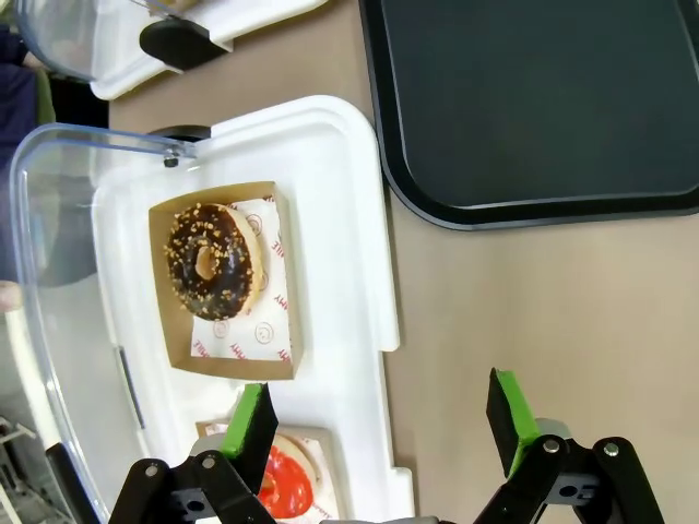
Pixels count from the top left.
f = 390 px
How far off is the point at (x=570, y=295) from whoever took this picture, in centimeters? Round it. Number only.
25
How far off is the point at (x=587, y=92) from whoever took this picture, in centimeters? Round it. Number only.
22
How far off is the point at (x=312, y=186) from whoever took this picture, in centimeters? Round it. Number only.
29
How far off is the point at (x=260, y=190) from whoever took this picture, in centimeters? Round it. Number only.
28
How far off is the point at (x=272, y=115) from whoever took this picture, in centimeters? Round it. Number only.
26
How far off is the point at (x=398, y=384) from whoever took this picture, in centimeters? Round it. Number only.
30
